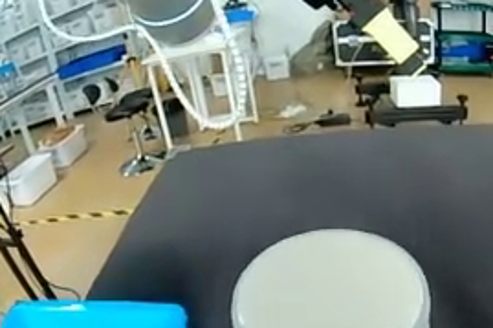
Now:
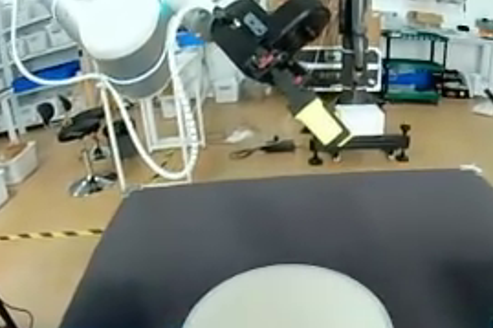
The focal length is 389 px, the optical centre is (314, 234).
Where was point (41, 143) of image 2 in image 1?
[89, 126]
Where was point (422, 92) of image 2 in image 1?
[476, 64]
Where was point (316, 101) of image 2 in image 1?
[382, 14]
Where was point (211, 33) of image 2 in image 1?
out of view
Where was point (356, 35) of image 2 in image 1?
[407, 4]
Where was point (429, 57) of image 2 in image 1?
[481, 28]
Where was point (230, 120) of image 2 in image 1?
[282, 96]
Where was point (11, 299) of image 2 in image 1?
[57, 279]
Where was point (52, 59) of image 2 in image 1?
[97, 45]
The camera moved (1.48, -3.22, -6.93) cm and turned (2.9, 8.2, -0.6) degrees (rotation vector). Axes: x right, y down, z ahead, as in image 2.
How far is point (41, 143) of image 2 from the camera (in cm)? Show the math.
In image 1: (89, 126)
Lens distortion: too large to triangulate
Estimated depth ≈ 303.0 cm
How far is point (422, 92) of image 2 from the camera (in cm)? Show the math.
In image 1: (476, 64)
Lens distortion: too large to triangulate
Estimated depth ≈ 374.8 cm
